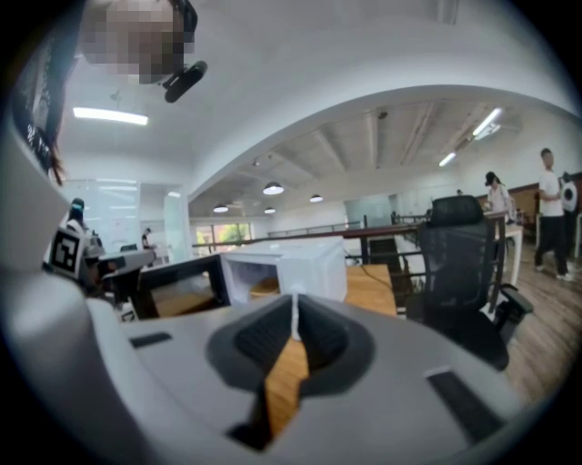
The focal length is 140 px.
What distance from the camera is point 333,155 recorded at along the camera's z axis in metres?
4.666

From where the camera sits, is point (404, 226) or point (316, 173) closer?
point (404, 226)

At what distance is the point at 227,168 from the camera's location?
1.938 meters

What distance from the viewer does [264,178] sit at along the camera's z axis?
5606mm

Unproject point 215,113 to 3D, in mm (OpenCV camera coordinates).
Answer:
(-1640, -2382, 2085)

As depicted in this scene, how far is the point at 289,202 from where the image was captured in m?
7.099

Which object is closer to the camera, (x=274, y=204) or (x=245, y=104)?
(x=245, y=104)

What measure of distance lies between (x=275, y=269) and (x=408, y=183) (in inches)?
268.74

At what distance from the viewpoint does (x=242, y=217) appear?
6.393m

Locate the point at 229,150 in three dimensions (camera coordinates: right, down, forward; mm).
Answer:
(-992, -1193, 1812)

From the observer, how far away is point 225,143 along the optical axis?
188.6cm

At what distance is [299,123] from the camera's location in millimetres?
1226

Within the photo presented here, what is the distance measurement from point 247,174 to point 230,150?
353.2 centimetres

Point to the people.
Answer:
(548, 209)

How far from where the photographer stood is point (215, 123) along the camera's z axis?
2111mm

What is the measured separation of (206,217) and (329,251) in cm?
622.8

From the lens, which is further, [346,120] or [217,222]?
[217,222]

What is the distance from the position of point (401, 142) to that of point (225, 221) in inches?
306.22
